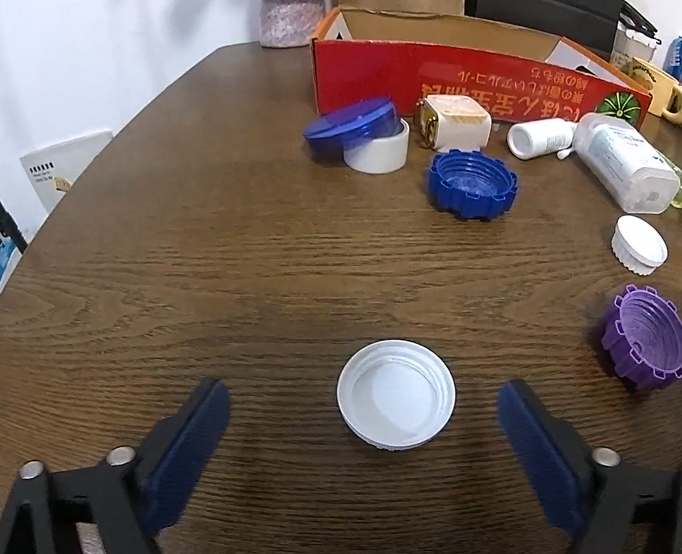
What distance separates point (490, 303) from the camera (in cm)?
16.0

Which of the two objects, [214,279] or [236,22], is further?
[236,22]

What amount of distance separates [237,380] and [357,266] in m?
0.079

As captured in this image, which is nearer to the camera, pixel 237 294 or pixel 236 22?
pixel 237 294

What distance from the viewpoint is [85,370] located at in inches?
5.61

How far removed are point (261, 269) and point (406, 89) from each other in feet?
0.634

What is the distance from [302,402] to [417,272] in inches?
3.26

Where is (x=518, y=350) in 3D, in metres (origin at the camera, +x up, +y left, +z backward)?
(-0.032, -0.078, -0.143)

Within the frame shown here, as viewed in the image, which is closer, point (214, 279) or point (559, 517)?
point (559, 517)

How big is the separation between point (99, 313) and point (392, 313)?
0.155 m

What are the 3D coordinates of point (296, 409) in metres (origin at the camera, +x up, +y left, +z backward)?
(-0.051, 0.017, -0.132)

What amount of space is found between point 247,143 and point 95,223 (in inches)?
5.21

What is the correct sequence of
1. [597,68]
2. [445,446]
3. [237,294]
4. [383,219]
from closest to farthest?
[445,446], [237,294], [383,219], [597,68]

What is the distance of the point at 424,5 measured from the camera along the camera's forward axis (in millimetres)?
427

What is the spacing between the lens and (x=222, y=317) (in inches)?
6.34

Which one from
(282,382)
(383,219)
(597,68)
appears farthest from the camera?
(597,68)

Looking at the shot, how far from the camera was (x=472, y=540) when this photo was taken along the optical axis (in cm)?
9.5

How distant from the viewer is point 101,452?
0.383 feet

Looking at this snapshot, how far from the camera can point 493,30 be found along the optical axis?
14.76 inches

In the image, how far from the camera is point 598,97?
23.4cm

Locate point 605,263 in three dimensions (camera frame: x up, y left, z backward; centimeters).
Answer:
(0.9, -15.6, -17.3)

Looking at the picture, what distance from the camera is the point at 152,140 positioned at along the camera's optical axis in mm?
291

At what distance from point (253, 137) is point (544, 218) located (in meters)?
0.224
